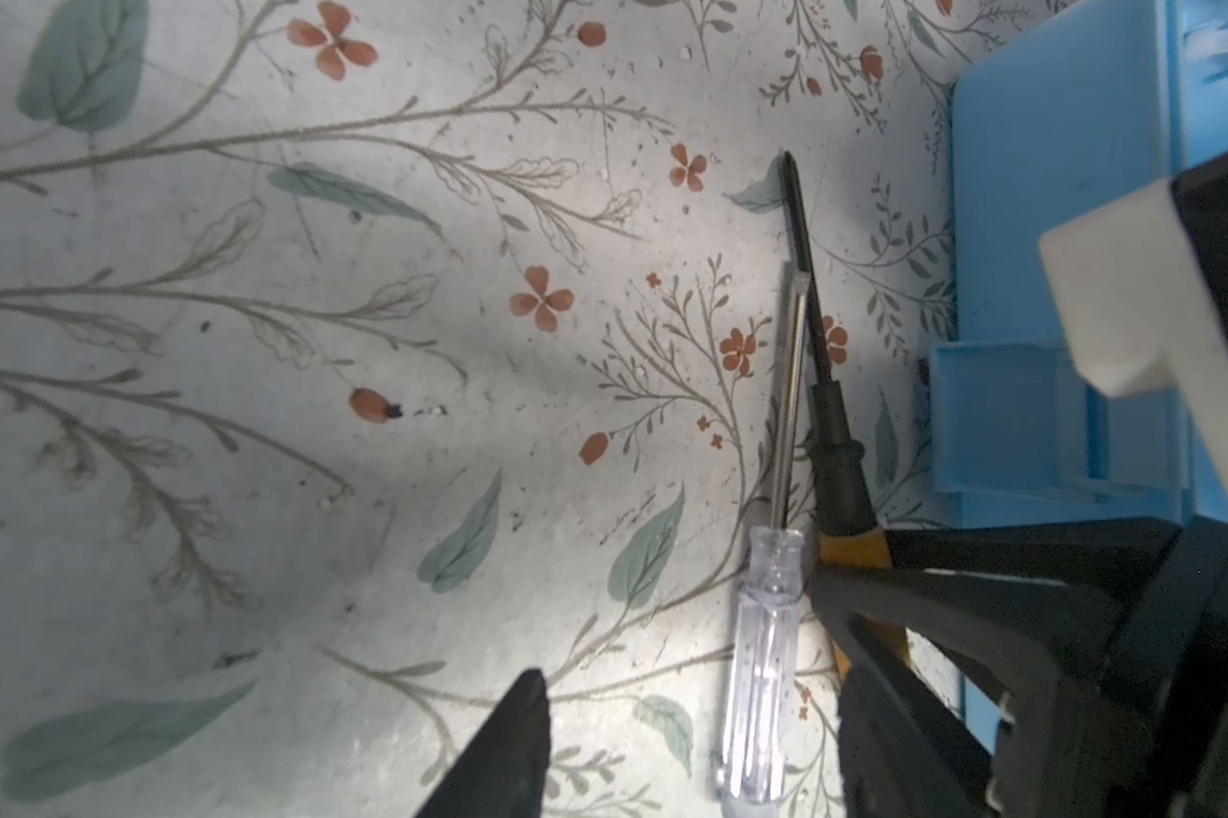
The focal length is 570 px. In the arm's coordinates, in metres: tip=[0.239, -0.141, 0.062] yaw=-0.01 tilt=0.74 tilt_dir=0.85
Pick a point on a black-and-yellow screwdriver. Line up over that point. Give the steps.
Black-and-yellow screwdriver: pixel (845, 514)
Spot straight below the gripper: (576, 614)
Gap right in the image ≈ 0.077 m
Gap up in the image ≈ 0.019 m
Image right, in the arm's axes = (cos(yaw), sin(yaw)) = (cos(-0.01), sin(-0.01)) = (1.000, -0.010)
Image up, in the arm's axes = (-sin(yaw), cos(yaw)) = (0.010, 1.000)
Move = gap right · image right + gap up · image up = 0.077 · (1.000, -0.010) + 0.019 · (0.010, 1.000) = (0.077, 0.018) m
Goal = tip + move = (0.239, -0.141) + (0.077, 0.018) = (0.316, -0.123) m
Distance to move = √(0.077² + 0.018²) = 0.079 m
Lined up already (within 0.02 m)? 0.079 ≥ 0.02, so no
